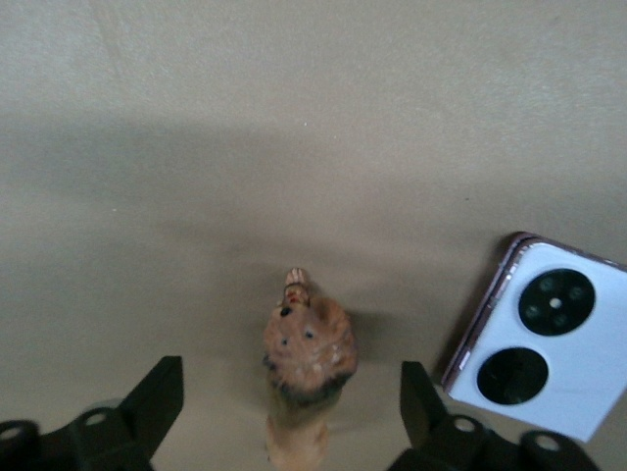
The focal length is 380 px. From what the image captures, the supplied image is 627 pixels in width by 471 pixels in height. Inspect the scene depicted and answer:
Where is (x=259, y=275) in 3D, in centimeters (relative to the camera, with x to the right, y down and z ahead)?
(-2.7, 1.7, 18.2)

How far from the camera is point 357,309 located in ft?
0.604

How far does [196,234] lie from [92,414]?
0.087 m

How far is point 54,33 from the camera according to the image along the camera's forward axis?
6.15 inches

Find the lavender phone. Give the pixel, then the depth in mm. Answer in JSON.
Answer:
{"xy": [545, 337], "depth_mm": 169}

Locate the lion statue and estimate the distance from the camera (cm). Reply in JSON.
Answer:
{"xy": [306, 365], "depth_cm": 12.5}

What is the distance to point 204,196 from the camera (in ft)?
0.565

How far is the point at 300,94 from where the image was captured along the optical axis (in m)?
0.158

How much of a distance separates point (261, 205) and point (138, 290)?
0.077m

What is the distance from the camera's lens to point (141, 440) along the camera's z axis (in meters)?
0.115

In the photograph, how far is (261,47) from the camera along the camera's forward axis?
0.153 m

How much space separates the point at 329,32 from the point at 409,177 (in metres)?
0.067

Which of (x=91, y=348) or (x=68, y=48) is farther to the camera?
(x=91, y=348)

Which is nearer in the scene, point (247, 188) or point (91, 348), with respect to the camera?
point (247, 188)

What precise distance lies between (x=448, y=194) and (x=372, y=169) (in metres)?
0.035

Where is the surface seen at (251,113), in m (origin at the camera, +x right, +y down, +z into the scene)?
(-0.028, -0.053, 0.161)

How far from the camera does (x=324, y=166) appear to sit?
0.165m

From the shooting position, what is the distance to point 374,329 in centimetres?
18.6

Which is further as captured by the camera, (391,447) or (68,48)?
(391,447)
